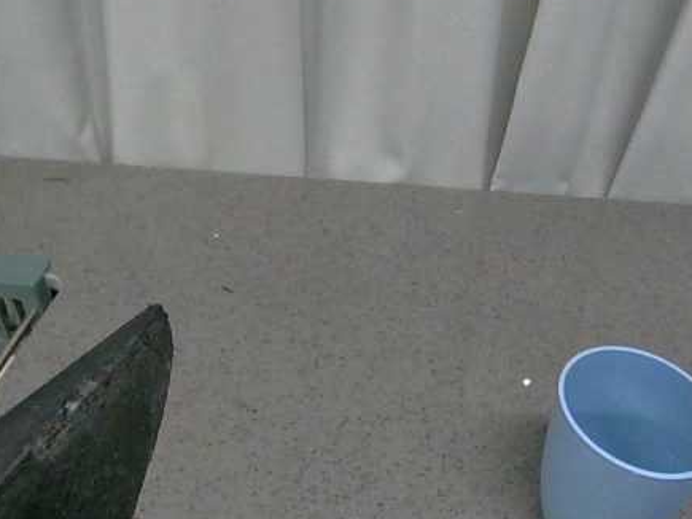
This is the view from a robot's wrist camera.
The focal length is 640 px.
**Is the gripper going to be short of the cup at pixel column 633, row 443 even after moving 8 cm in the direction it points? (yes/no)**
Yes.

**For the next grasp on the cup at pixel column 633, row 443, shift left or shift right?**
Right.

